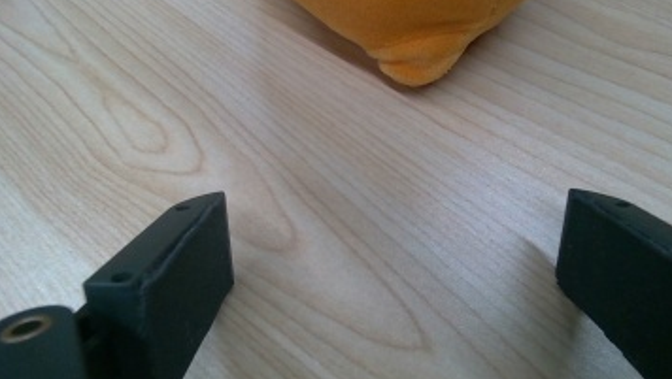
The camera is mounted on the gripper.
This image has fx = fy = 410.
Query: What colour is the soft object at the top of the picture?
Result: It is orange.
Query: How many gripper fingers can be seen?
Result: Two fingers.
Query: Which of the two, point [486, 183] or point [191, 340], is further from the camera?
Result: Point [486, 183].
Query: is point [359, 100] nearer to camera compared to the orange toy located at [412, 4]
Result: Nope.
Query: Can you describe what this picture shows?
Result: Two dark gripper fingers are open above a light wood-grain surface, with part of a soft, fuzzy item visible at the top edge.
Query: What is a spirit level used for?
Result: It is used to check whether a surface is perfectly horizontal or vertical.
